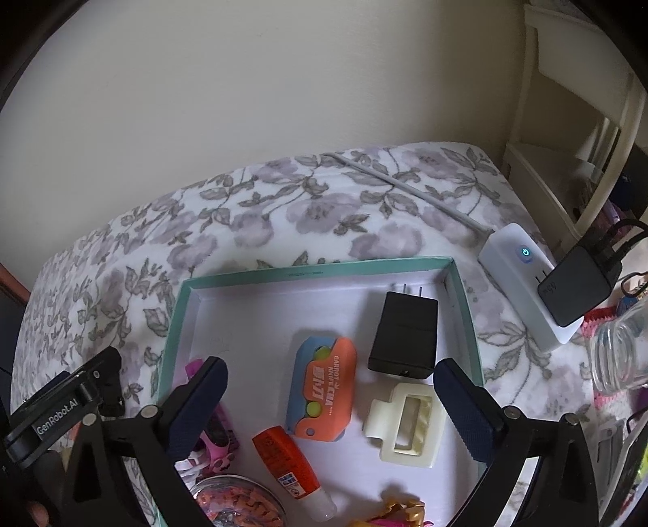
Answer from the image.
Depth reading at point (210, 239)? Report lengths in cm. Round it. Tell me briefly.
The distance between the lens and point (210, 239) is 26cm.
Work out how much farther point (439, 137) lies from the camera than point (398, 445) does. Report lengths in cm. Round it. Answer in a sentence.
Point (439, 137) is more remote from the camera than point (398, 445) by 19cm.
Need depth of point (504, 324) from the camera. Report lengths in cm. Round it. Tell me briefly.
The image puts point (504, 324) at a depth of 17cm.
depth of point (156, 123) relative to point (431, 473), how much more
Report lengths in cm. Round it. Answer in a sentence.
The camera's distance to point (156, 123) is greater than its distance to point (431, 473) by 13cm.
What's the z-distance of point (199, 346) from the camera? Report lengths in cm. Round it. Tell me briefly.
The range from the camera to point (199, 346) is 19cm.
